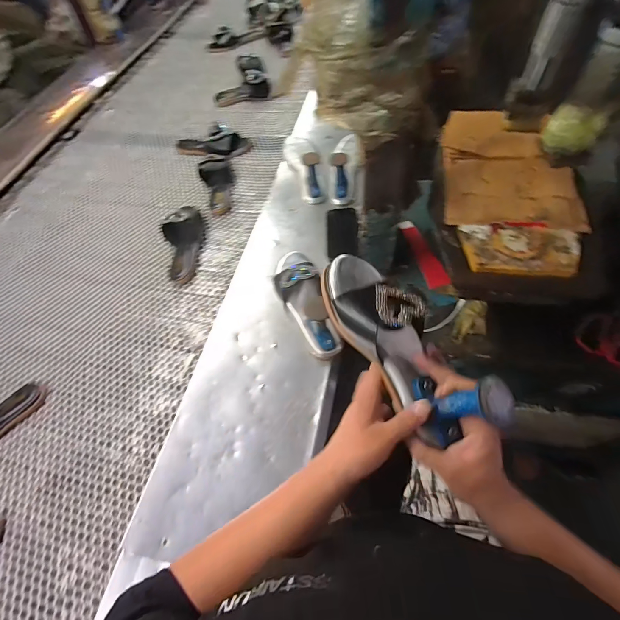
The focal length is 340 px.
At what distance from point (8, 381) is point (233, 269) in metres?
0.510

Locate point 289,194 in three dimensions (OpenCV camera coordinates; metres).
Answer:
(-0.051, -0.293, 0.859)

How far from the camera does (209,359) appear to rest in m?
0.626

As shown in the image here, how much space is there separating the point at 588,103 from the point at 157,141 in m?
1.165

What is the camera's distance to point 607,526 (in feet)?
3.230

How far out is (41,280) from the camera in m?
0.867

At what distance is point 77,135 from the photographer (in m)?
1.146

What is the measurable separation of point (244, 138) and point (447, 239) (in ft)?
2.465

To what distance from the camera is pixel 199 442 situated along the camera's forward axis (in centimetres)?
55.1

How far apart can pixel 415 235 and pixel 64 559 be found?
856mm

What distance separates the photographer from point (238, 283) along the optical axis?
717 millimetres

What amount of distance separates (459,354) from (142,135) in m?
1.186

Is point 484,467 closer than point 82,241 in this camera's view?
Yes

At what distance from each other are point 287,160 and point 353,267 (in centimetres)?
63.4

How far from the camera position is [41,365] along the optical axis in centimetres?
71.0

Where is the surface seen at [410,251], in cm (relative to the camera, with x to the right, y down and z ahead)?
(22.1, -12.9, 74.7)

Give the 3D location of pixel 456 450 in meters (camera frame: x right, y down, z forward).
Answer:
(0.150, 0.143, 0.345)

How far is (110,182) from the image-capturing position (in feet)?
3.517

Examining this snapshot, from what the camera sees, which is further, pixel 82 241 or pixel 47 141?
pixel 47 141

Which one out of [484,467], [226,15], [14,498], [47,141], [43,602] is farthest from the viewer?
[226,15]

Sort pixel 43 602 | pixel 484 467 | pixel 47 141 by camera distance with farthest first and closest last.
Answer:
pixel 47 141
pixel 43 602
pixel 484 467

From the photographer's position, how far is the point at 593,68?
1.113 feet

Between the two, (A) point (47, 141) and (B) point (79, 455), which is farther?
(A) point (47, 141)
